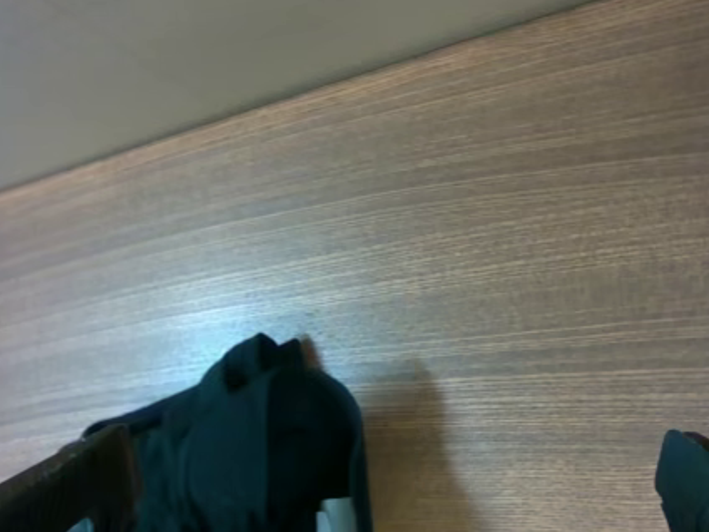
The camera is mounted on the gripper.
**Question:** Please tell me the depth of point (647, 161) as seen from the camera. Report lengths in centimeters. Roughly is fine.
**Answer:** approx. 31cm

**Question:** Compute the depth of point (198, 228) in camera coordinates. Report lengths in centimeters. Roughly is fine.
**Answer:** approx. 46cm

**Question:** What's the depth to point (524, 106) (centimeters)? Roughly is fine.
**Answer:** approx. 35cm

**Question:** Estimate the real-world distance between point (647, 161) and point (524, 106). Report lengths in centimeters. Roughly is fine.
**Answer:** approx. 9cm

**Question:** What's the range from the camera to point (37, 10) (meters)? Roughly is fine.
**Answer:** approx. 0.36m

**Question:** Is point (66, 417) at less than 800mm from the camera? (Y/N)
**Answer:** Y

